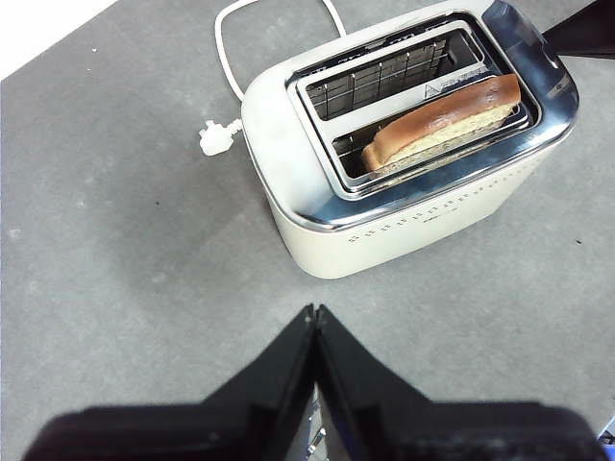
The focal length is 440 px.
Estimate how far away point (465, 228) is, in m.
0.493
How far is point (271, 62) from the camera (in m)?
0.578
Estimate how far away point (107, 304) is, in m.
0.480
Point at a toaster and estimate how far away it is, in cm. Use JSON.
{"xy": [347, 218], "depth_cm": 30.5}
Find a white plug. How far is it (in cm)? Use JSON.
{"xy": [216, 136], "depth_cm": 52.2}
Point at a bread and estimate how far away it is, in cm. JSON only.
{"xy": [475, 109], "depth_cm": 28.2}
